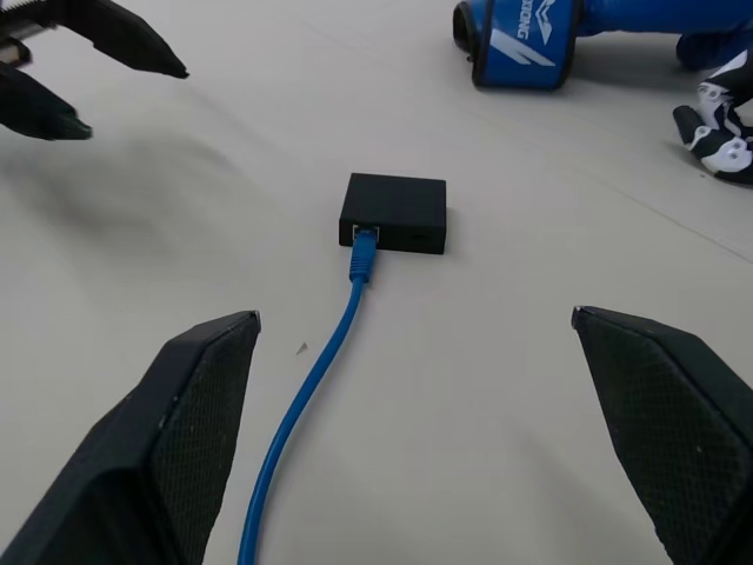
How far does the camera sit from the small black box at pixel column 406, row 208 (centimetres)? Approx. 25.2 cm
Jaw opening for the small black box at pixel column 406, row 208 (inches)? Approx. 2.2 in
